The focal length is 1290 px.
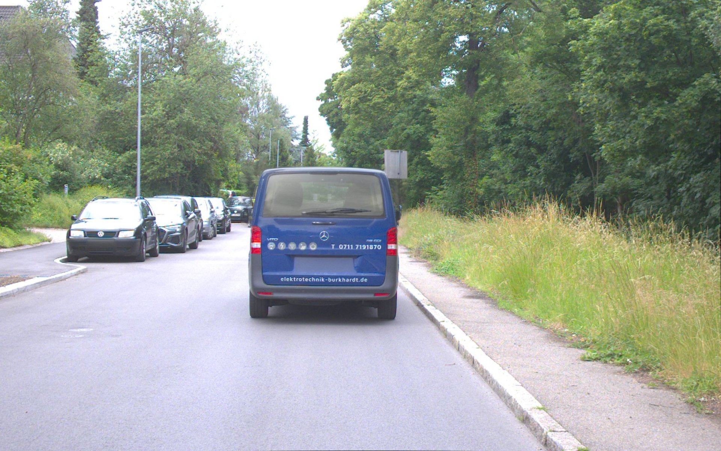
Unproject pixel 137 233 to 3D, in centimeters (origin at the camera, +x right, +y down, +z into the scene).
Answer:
(-490, 27, 2862)

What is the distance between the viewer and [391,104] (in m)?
77.5

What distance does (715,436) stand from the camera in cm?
809

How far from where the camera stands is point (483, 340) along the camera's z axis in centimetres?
1337

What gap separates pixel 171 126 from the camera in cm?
7540

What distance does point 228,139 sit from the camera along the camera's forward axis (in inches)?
2816

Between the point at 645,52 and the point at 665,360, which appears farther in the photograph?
the point at 645,52

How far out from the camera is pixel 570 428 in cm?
818

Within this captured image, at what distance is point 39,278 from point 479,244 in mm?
9902

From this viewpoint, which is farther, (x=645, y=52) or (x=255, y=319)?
(x=645, y=52)

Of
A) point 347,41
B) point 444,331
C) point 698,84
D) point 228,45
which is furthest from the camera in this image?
point 347,41

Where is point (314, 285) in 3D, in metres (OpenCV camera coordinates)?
(-0.50, 0.75, 15.06)

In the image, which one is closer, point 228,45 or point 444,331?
point 444,331

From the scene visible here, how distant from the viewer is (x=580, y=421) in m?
8.50

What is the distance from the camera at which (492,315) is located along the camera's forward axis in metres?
16.9

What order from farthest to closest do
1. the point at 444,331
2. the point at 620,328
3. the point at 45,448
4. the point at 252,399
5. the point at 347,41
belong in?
the point at 347,41
the point at 444,331
the point at 620,328
the point at 252,399
the point at 45,448

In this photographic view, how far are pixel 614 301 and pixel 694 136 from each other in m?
17.7

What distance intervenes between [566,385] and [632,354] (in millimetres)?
1686

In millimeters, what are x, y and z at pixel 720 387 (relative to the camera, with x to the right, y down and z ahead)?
(2699, 1232, 9578)

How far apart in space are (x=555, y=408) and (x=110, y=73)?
66.9 metres

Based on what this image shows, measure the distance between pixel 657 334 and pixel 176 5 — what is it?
6305 centimetres

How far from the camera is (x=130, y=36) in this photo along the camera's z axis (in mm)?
72001

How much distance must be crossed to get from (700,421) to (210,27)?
68.2m
